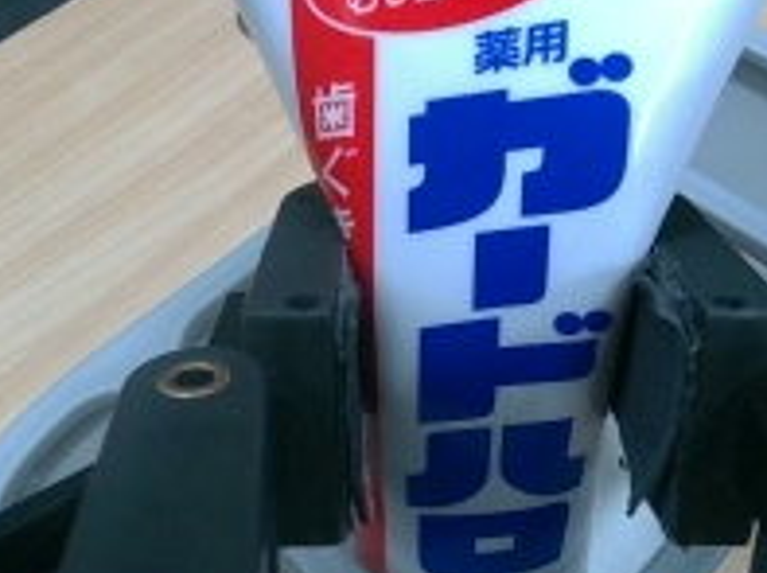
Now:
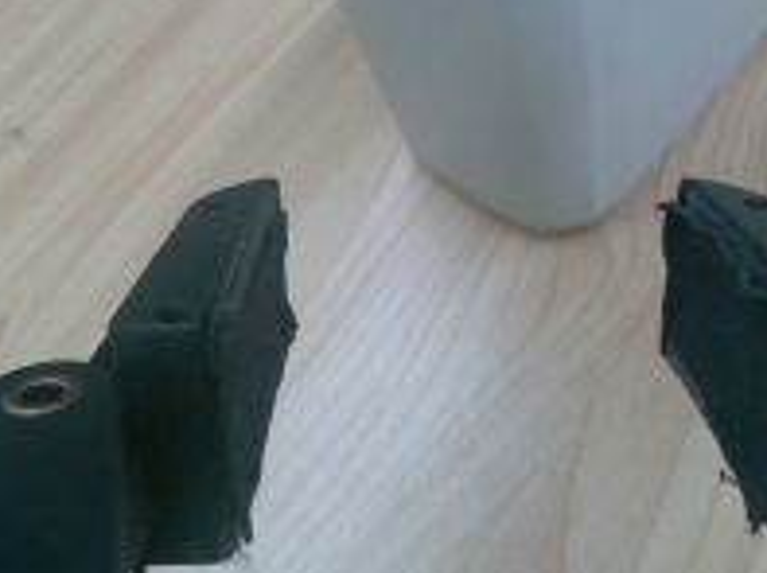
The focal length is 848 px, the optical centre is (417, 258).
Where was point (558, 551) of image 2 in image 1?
out of view
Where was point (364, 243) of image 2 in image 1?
out of view
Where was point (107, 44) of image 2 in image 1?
out of view
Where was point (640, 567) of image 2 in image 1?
out of view
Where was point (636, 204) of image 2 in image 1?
out of view
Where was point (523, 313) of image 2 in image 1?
out of view
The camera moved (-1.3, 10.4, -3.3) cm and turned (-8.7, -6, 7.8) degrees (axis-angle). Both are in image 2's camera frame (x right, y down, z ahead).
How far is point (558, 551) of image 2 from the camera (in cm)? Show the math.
Match in image 1: out of view, so can't triangulate
Depth by eye: about 18.8 cm
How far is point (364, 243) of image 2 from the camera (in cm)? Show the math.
Match in image 1: out of view, so can't triangulate
Depth by eye: about 23.6 cm
